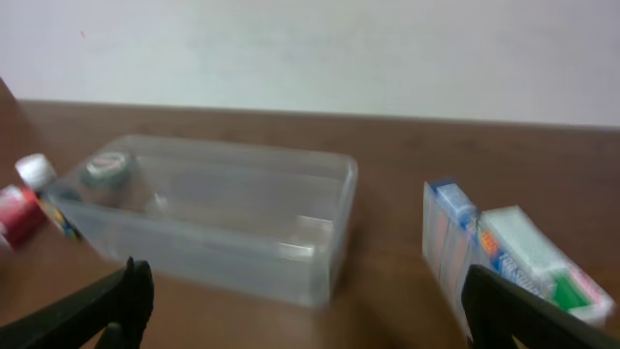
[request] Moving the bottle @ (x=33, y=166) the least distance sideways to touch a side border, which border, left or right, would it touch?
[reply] left
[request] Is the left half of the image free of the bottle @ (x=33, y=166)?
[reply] no
